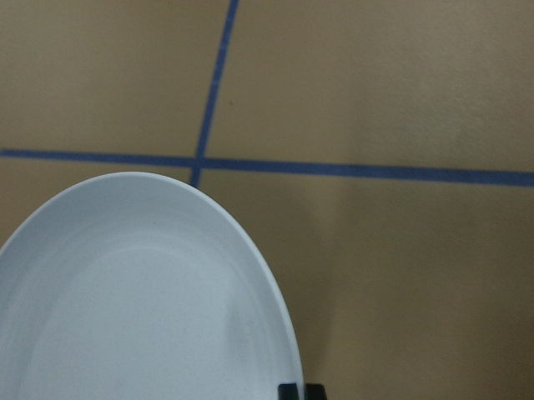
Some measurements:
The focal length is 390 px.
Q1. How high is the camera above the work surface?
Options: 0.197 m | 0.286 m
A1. 0.286 m

